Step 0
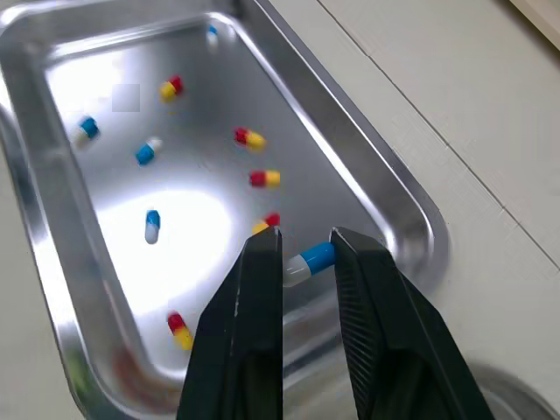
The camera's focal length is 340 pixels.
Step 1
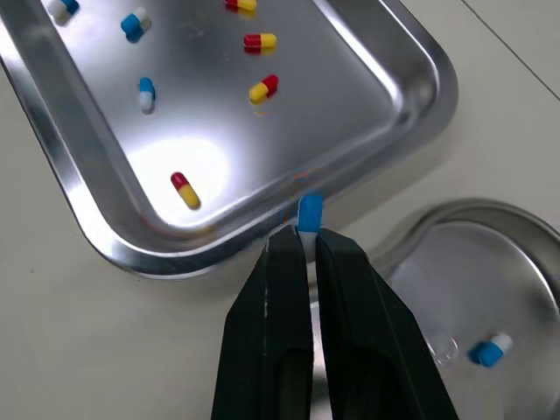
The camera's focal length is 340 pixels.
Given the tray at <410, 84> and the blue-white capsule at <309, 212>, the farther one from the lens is the tray.
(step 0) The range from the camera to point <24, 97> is 9 inches.
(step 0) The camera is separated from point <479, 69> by 12 inches.
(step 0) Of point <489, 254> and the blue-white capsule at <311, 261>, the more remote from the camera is point <489, 254>.
